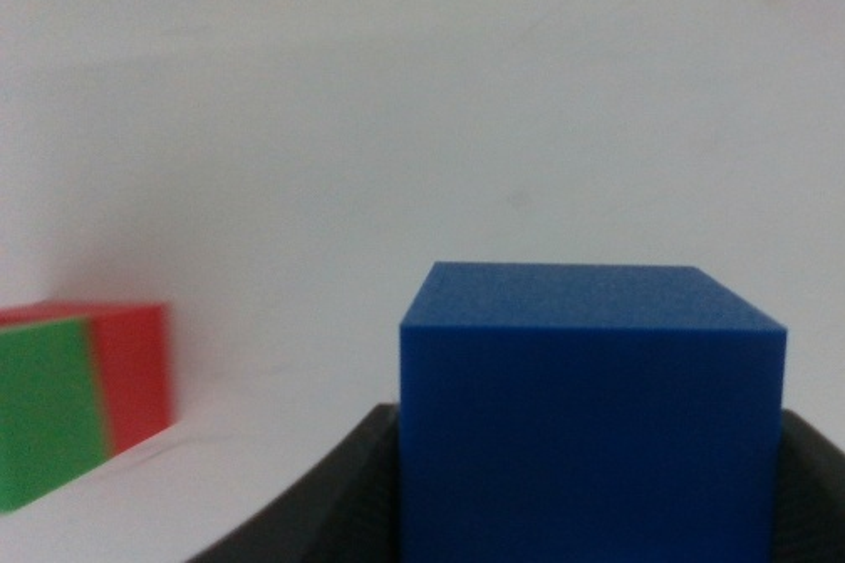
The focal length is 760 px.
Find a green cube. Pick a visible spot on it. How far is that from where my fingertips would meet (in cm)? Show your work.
Where the fingertips would meet: pixel (572, 469), depth ≈ 11.9 cm
Green cube: pixel (54, 439), depth ≈ 25.0 cm
Ahead = object depth - fingertip depth = 25.0 - 11.9 = 13.1 cm
Right of the fingertips ≈ -16.2 cm
Down from the fingertips ≈ 2.5 cm
Straight-line distance = sqrt(ahead^2 + right^2 + down^2) = sqrt(13.1^2 + (-16.2)^2 + 2.5^2) = 21.0 cm
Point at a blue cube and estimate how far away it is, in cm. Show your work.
Position in the image: (590, 406)
Edges: (401, 413), (778, 413)
Size in the image = 778 - 401 = 377 px
Physical size ≈ 5.2 cm
Distance from the camera = focal length * physical size / size in the image = 760 * 5.2 / 377 = 10.5 cm
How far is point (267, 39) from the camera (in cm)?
30.2
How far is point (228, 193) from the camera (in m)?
0.30
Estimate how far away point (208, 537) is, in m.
0.30
